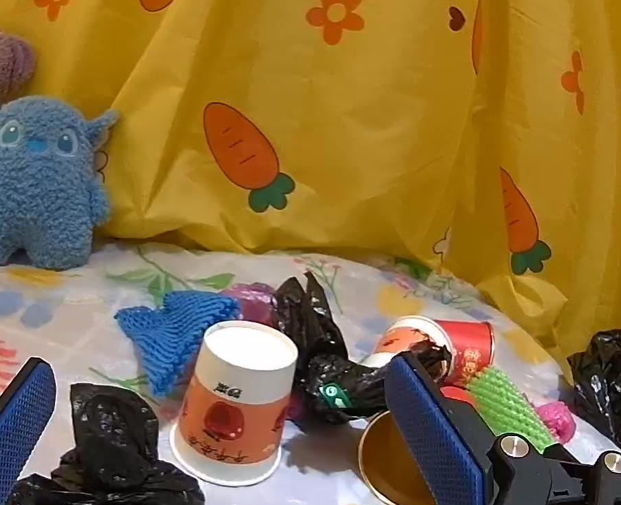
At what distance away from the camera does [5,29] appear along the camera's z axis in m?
0.433

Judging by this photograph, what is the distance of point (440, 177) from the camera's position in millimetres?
547

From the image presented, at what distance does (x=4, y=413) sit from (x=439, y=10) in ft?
1.840

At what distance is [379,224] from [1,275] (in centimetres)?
46.9

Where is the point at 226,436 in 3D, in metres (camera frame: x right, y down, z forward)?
(-0.042, 0.100, 0.208)

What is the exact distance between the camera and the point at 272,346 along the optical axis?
227mm

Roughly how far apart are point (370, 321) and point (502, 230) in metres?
0.280

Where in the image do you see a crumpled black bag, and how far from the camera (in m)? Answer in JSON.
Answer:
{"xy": [122, 504], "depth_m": 0.141}

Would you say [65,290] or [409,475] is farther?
[65,290]

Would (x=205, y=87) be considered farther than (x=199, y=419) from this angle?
Yes

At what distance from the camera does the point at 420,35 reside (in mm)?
463

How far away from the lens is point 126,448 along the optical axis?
0.478ft

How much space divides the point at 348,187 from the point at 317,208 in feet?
0.172

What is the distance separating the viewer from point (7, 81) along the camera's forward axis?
430 millimetres

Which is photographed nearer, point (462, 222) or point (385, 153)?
point (385, 153)

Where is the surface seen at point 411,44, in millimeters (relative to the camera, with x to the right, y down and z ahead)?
(137, -253, 468)

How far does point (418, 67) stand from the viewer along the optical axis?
47.9 cm

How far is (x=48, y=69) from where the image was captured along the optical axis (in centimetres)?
45.7
